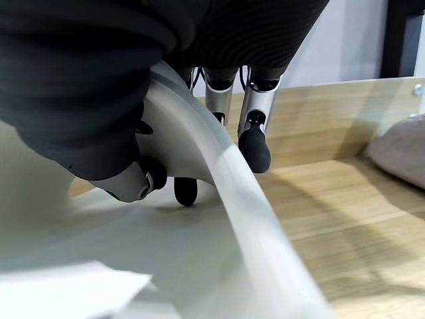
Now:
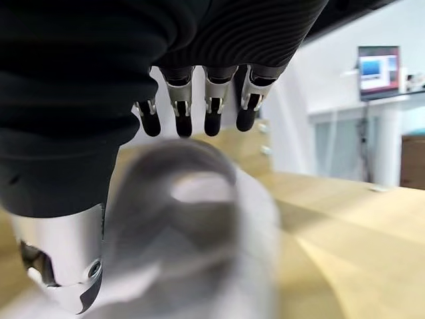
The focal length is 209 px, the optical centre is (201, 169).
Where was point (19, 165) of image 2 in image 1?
on the gripper
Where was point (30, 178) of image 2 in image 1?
on the gripper
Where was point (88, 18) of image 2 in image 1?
on the gripper
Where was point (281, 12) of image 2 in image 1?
on the gripper
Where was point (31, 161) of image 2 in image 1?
on the gripper
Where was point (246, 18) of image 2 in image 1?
on the gripper
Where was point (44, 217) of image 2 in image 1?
on the gripper
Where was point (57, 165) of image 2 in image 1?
on the gripper
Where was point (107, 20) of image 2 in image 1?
on the gripper
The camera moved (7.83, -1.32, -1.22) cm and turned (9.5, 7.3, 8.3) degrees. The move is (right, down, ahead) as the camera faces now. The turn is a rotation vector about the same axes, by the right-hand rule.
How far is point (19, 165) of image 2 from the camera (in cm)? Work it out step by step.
In image 1: it moves with the camera, so can't triangulate
Estimated depth: about 4.8 cm
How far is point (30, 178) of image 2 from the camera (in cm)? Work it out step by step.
In image 1: it moves with the camera, so can't triangulate
Estimated depth: about 5.0 cm
